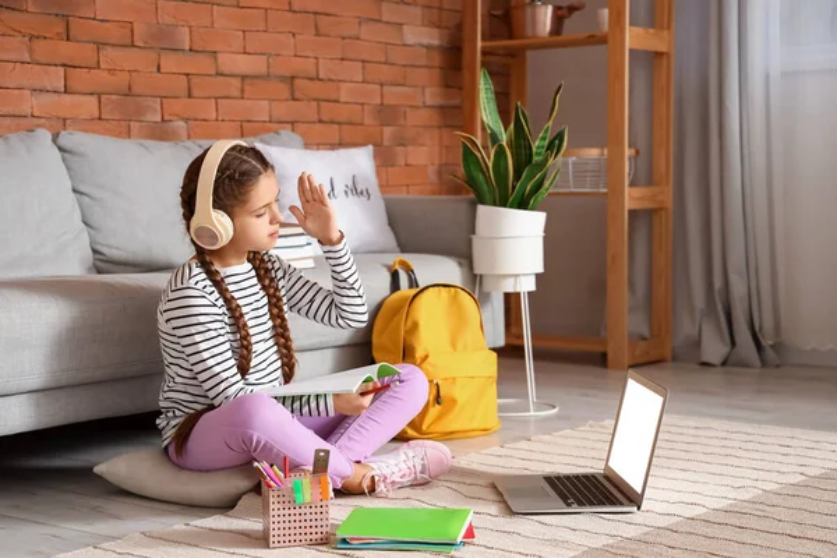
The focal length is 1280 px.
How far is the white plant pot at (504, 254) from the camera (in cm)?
359.8
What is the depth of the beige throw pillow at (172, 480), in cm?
255.9
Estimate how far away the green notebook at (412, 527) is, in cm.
219.3
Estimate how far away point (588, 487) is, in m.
2.465
